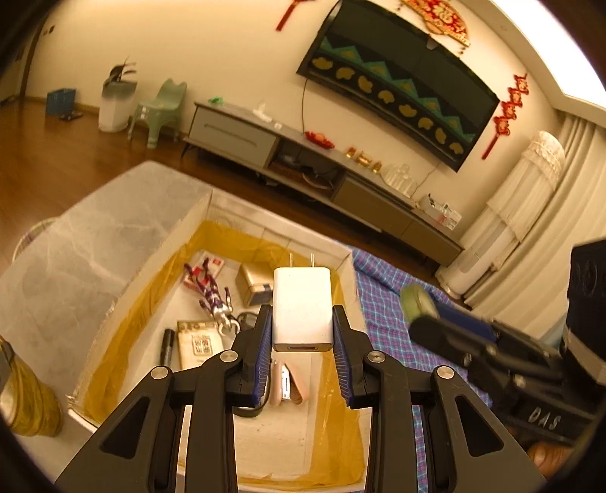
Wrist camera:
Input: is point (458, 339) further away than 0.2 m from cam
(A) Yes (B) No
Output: (B) No
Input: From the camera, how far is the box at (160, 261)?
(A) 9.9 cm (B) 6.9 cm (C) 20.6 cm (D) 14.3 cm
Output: (C) 20.6 cm
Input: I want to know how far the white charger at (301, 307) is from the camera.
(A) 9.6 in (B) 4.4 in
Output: (B) 4.4 in
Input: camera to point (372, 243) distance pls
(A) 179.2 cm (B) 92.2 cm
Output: (A) 179.2 cm
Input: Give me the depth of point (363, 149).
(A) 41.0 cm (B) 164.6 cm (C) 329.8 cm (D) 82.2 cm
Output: (B) 164.6 cm
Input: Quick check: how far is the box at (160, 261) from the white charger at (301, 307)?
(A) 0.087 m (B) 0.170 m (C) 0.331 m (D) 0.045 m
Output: (B) 0.170 m
